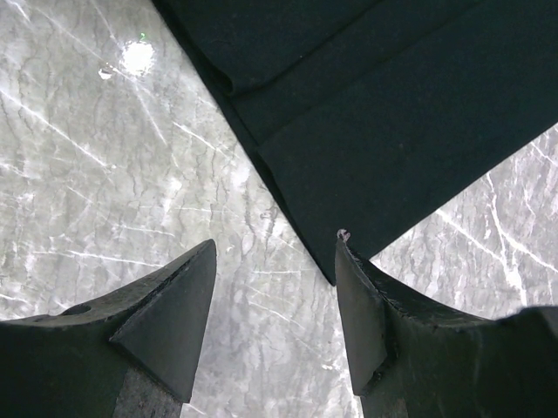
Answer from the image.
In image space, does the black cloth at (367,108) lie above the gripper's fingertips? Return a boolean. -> True.
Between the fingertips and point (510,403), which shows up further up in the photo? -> The fingertips are further up in the photo.
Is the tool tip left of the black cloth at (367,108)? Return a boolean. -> true
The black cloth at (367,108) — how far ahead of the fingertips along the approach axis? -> About 13.4 centimetres, forward only.
